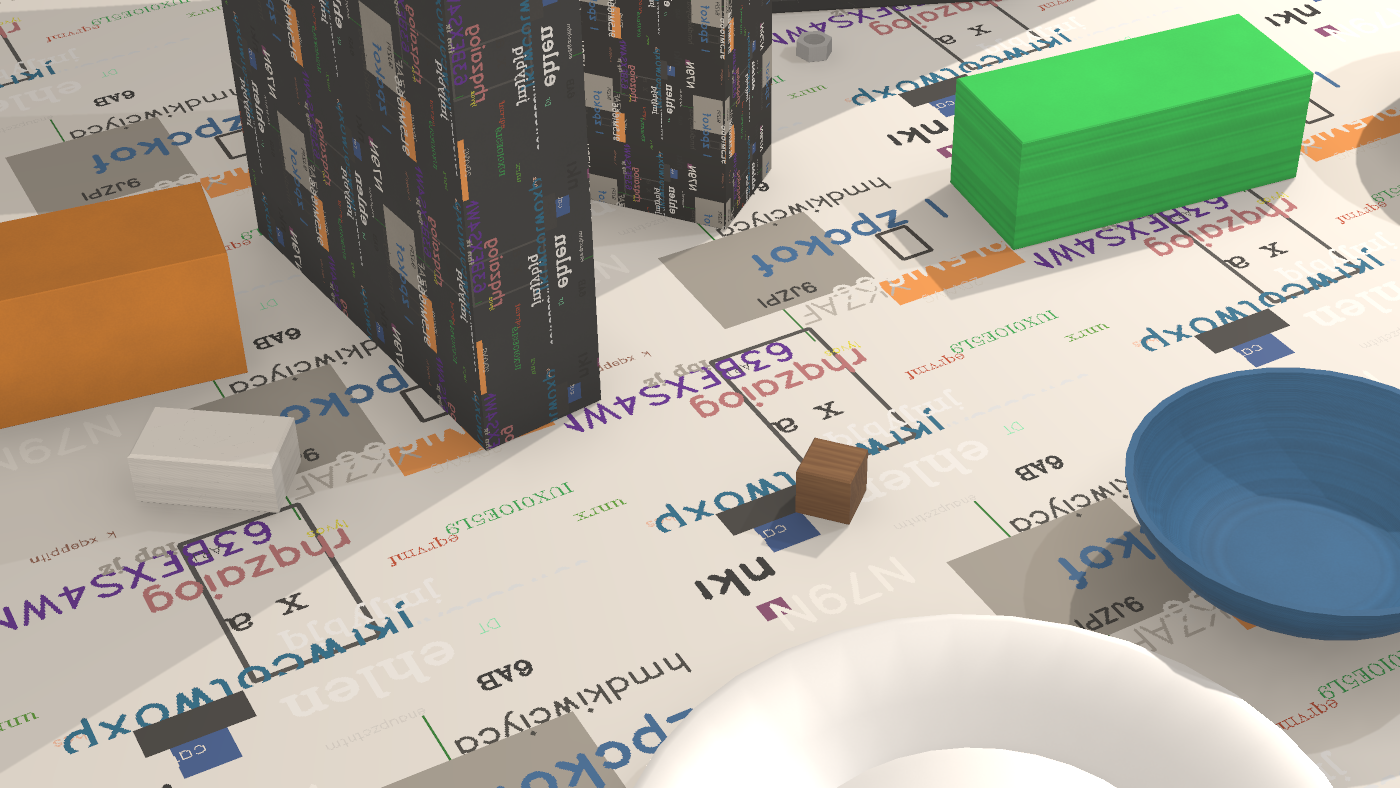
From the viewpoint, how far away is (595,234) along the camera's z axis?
3.343 ft

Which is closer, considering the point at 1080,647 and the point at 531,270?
the point at 1080,647

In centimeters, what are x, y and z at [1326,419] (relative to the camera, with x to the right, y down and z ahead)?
(24.0, 1.0, 86.7)

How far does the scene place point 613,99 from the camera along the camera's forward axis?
1002mm

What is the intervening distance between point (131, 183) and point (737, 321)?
0.998ft

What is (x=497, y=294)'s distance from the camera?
859mm

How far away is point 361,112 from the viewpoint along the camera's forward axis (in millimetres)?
872

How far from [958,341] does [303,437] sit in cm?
27.4

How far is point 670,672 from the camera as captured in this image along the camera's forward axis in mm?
800

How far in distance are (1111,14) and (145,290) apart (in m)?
0.534

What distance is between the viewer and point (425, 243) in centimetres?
86.9

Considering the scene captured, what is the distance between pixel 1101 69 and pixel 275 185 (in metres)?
0.370

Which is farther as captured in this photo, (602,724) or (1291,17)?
(1291,17)

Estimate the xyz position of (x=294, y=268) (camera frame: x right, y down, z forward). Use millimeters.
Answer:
(-179, -55, 1001)

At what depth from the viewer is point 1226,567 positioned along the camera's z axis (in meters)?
0.833

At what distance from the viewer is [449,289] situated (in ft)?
2.844

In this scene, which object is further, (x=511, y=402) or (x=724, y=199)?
(x=724, y=199)
